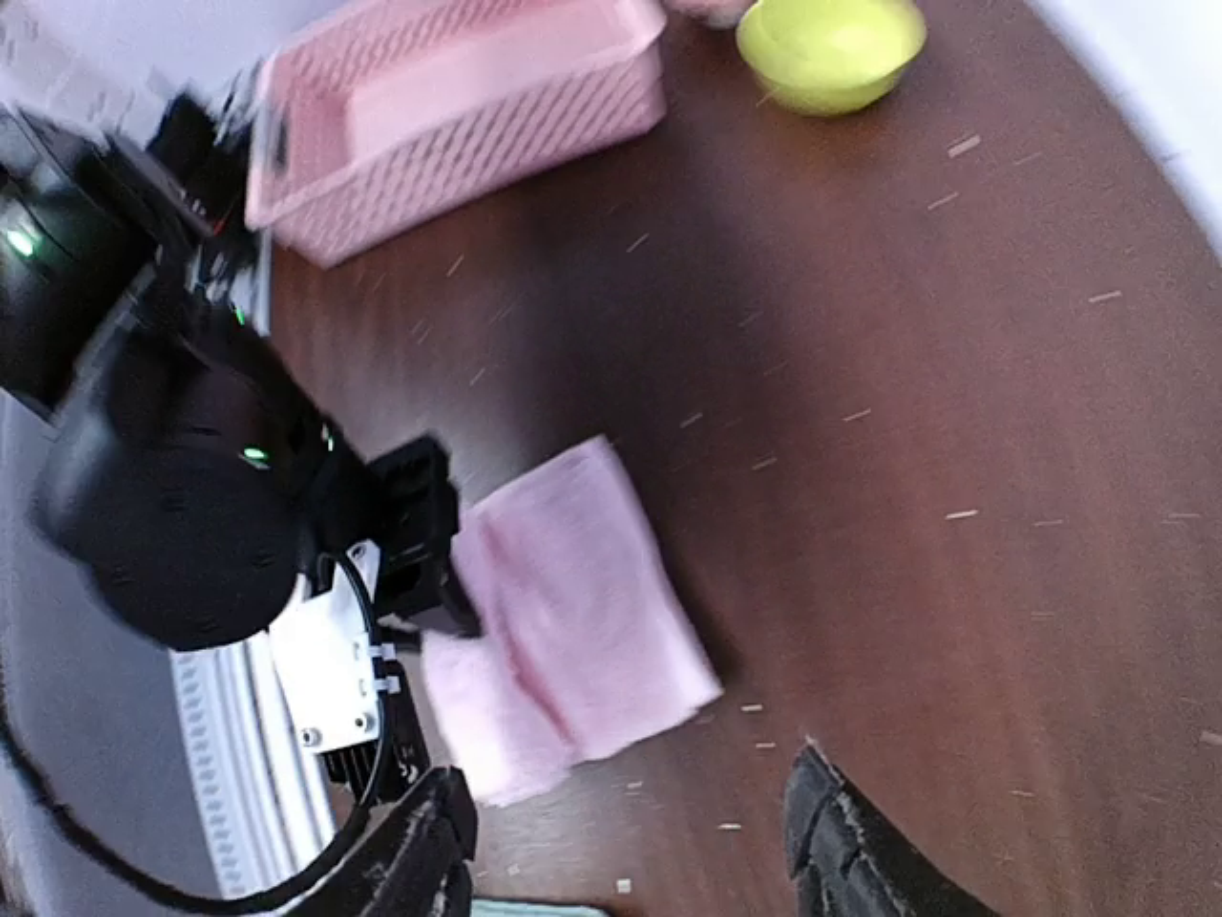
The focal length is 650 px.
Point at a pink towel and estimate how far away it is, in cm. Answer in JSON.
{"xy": [587, 663], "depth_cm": 31.9}
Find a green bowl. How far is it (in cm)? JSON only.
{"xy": [825, 56], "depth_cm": 39.0}
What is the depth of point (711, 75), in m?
0.417
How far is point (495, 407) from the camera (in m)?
0.384
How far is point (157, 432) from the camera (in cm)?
11.5
